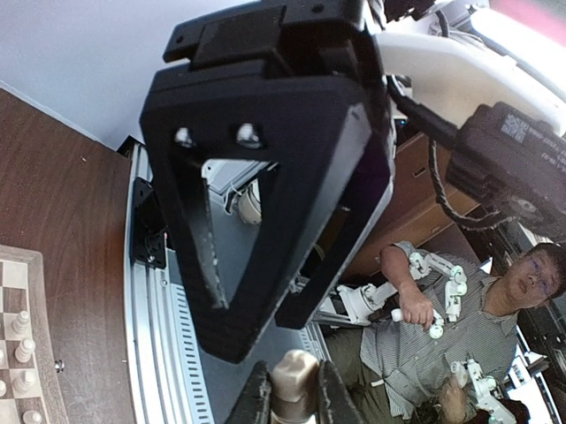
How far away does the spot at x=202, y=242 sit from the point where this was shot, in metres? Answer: 0.083
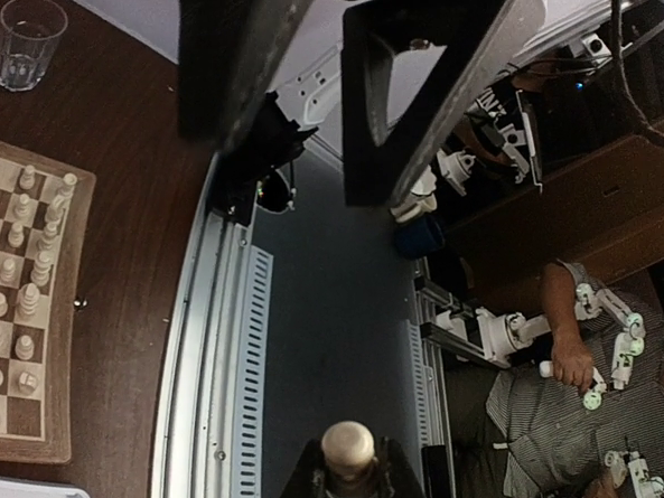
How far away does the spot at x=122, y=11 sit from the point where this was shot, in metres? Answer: 0.490
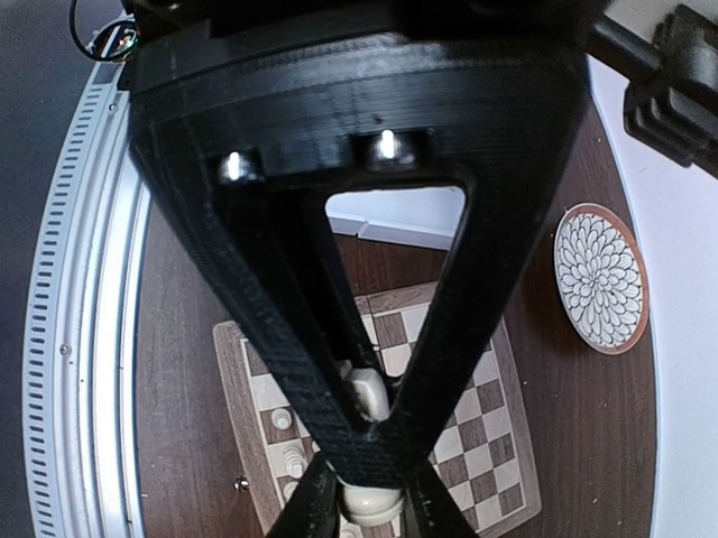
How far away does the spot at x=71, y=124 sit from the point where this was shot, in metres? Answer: 0.332
